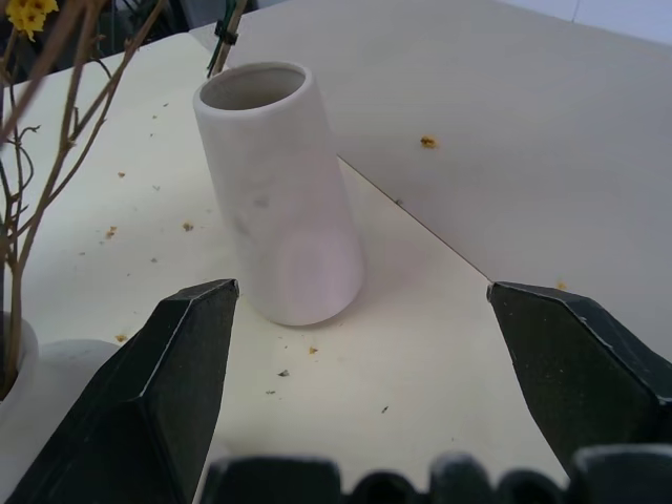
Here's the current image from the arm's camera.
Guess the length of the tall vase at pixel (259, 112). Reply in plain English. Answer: About 149 millimetres, I think.
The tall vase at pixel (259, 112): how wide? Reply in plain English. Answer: Close to 64 millimetres.
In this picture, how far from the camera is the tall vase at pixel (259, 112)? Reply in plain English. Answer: Roughly 173 millimetres.
